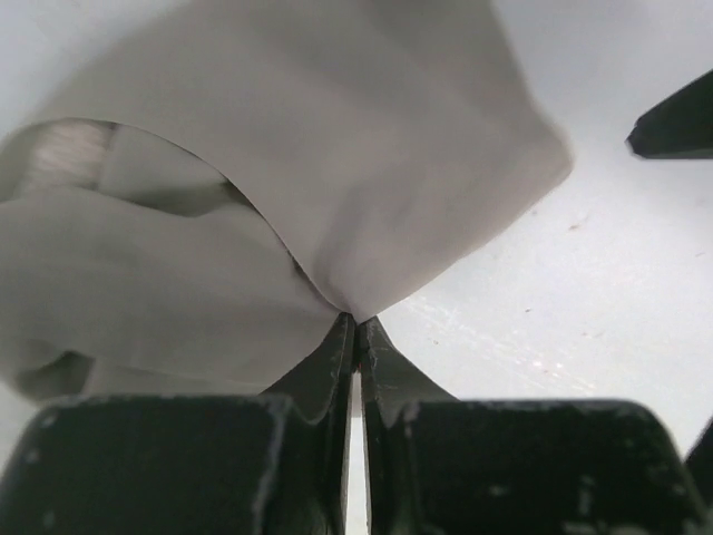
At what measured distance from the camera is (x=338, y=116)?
148 millimetres

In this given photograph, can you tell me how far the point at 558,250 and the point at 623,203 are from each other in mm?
35

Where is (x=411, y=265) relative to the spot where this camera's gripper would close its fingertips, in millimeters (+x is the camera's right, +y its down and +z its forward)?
(21, -20, 15)

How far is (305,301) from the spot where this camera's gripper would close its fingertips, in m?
0.022

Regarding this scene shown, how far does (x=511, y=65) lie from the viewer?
0.157 meters

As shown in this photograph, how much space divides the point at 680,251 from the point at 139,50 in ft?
0.757

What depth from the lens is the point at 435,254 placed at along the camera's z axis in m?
0.166

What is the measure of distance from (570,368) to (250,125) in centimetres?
17.0

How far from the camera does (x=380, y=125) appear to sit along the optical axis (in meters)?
0.152

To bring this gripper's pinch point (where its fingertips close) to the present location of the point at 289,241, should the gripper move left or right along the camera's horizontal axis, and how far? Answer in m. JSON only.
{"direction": "left", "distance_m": 0.023}

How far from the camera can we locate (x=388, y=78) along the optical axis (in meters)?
0.148

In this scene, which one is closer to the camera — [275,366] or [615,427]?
[615,427]

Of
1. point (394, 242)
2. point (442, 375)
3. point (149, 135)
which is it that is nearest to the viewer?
point (149, 135)

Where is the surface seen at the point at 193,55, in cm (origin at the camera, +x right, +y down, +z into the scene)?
(-5.2, -6.7, 13.5)

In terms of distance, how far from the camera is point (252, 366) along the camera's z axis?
0.162 m

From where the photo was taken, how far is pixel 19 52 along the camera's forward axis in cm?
12.6

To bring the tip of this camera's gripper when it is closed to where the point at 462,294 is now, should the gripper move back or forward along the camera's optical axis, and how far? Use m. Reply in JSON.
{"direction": "forward", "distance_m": 0.027}

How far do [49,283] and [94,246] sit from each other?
18 mm

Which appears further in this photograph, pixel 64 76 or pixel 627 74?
pixel 627 74

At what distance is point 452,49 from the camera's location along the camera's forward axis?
15.0 centimetres

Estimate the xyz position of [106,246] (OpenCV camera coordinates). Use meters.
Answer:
(-0.081, -0.008, 0.138)

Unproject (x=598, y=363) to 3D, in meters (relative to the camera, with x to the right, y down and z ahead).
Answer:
(0.111, 0.043, 0.201)

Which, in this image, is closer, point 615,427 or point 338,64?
point 615,427

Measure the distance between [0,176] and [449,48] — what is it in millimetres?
150

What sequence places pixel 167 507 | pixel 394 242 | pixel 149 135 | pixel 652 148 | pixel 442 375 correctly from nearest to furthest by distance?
pixel 167 507
pixel 652 148
pixel 149 135
pixel 394 242
pixel 442 375

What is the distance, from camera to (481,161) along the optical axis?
0.161 meters
